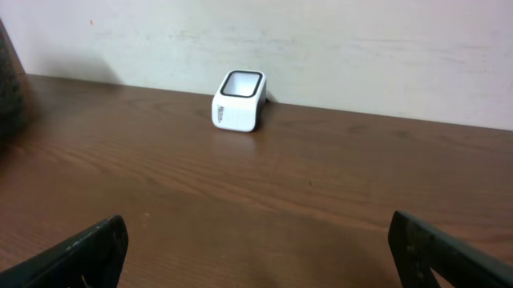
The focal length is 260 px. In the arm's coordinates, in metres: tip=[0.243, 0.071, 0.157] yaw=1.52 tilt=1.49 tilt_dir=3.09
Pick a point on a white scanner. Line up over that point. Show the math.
White scanner: pixel (239, 97)
Going straight down, the gripper lands: below the picture
Offset right in the picture ~ -0.031 m
Offset up in the picture ~ 0.399 m
Picture right, in the arm's axes = (cos(yaw), sin(yaw)) = (cos(1.52), sin(1.52)) = (0.051, 0.999)
Picture up, in the arm's axes = (-sin(yaw), cos(yaw)) = (-0.999, 0.051)
Move = offset right * picture right + offset up * picture up = -0.031 * (0.051, 0.999) + 0.399 * (-0.999, 0.051) = (-0.400, -0.011) m
New position = tip + move = (0.243, 0.071) + (-0.400, -0.011) = (-0.157, 0.060) m
Length of the move = sqrt((-0.400)**2 + (-0.011)**2) = 0.400 m
Already lined up (within 0.02 m)? 0.400 >= 0.02, so no
